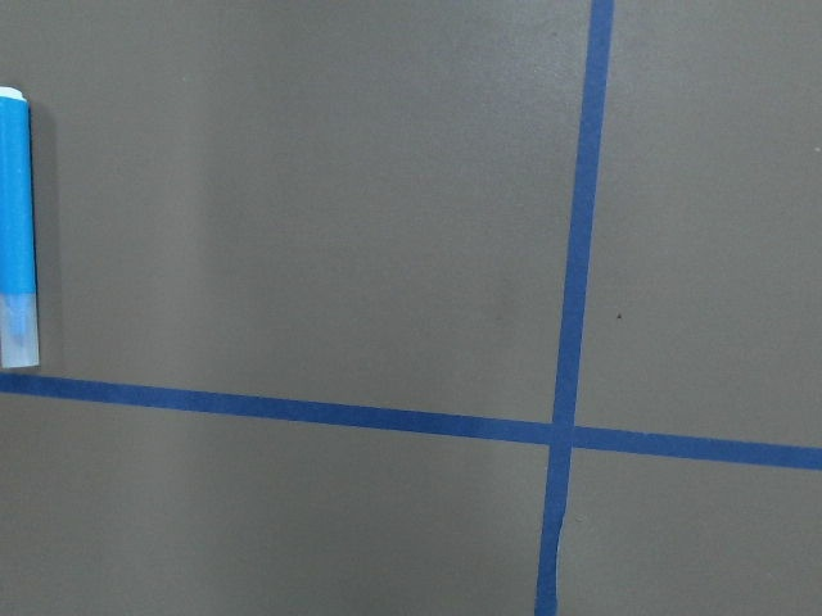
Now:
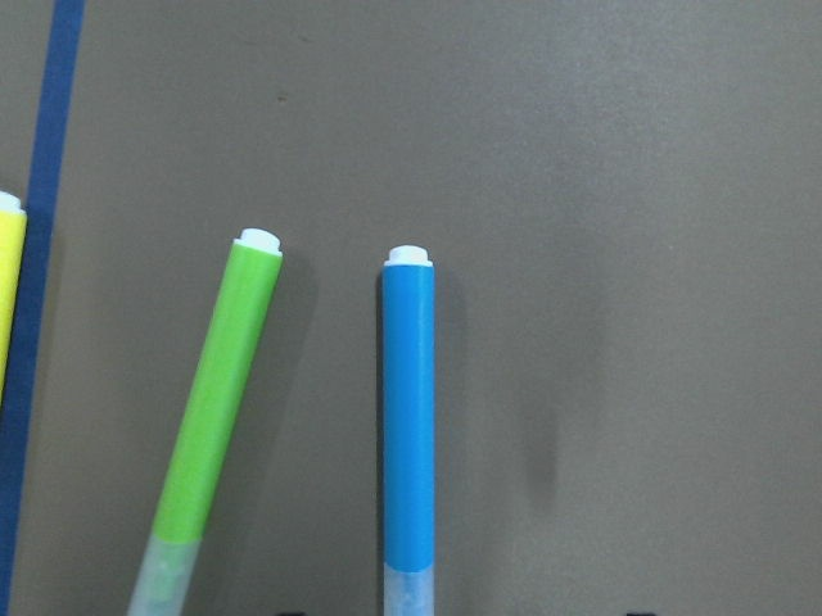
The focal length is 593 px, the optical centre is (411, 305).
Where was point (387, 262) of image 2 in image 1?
out of view
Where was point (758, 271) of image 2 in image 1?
[242, 90]
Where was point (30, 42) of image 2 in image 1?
out of view
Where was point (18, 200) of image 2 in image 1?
out of view
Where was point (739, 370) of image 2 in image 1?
[231, 158]
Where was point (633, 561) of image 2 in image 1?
[168, 288]
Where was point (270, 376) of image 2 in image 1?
out of view
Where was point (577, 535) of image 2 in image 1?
[131, 273]
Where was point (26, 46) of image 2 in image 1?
out of view
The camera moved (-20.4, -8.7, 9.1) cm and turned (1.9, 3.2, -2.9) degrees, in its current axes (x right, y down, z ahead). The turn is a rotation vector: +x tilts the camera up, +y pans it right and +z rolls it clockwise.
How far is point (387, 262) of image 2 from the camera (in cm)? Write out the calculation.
In image 1: out of view, so can't triangulate
Estimated depth ~ 18.3 cm
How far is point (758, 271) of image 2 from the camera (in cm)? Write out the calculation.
In image 1: (242, 90)
Lens distortion: small
Without the rotation = (242, 90) rotated by (-1.9, -3.2, 2.9) degrees = (219, 99)
Parallax in x = 219 - 758 = -539 px
Pixels from centre = 219 - 411 = -192 px
Depth = (focal length * move right - pixels from centre * move ahead) / parallax = (593 * (-20.4) - (-192) * 9.1) / (-539) = (-12097.2 - (-1747.2)) / (-539) = -10350 / (-539) = 19.2 cm
